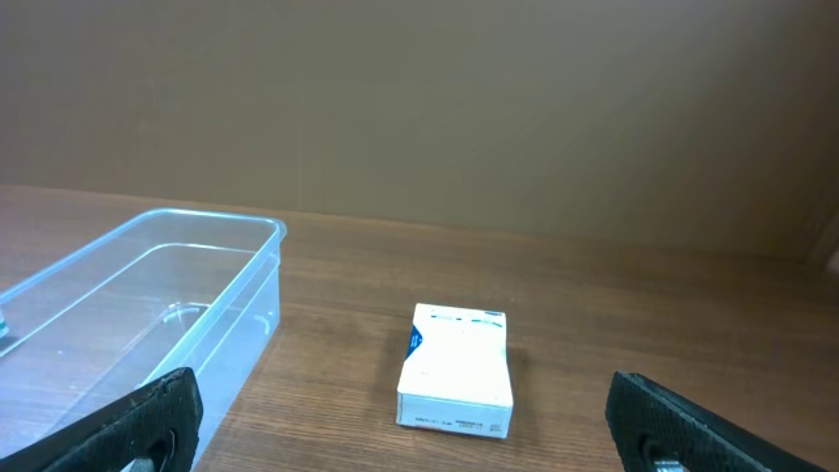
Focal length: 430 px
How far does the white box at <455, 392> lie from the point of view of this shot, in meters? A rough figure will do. Around 0.29 m.
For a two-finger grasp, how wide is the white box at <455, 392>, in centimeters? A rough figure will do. Around 8 cm.
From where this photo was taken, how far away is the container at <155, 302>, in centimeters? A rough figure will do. Around 38 cm.
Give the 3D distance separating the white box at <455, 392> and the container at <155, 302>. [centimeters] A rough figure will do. Around 28 cm.
